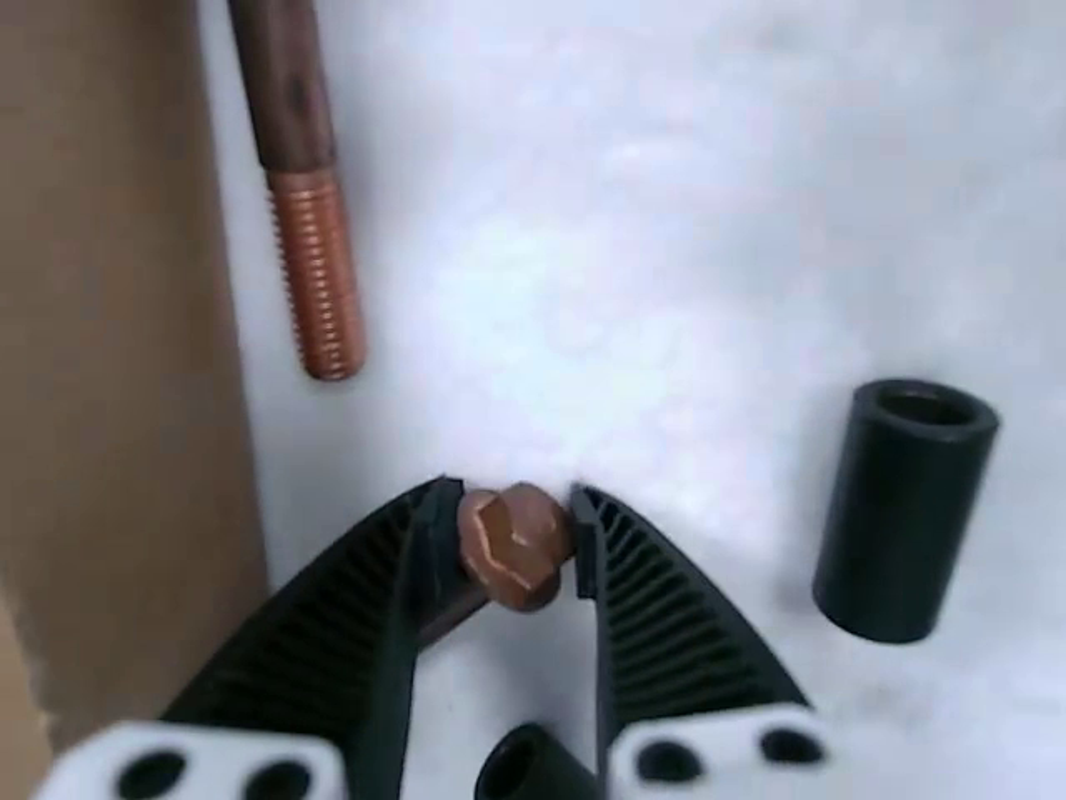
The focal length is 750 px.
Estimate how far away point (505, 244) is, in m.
0.117
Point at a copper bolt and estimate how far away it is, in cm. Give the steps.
Pixel: (308, 200)
Edge pixels: (302, 173), (338, 378)
Apparent span = √((338 − 302)² + (378 − 173)²) = 208 px
Real span ≈ 3.2 cm
Depth = focal length × real span ÷ apparent span = 750 × 3.2 ÷ 208 = 11.5 cm
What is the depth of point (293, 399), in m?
0.133
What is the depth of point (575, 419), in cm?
12.7
